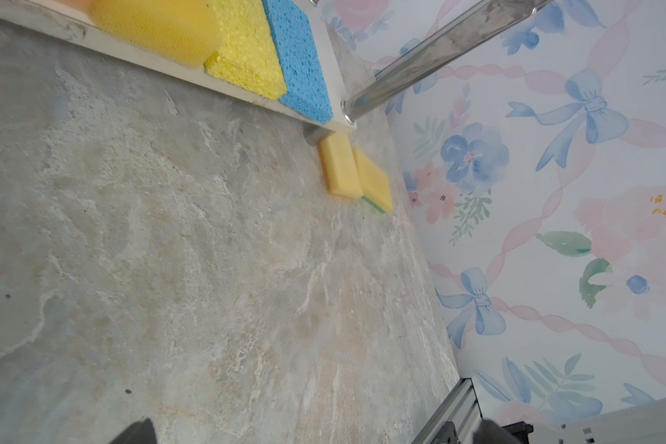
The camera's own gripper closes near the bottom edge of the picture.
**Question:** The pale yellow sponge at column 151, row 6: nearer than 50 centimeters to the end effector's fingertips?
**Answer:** Yes

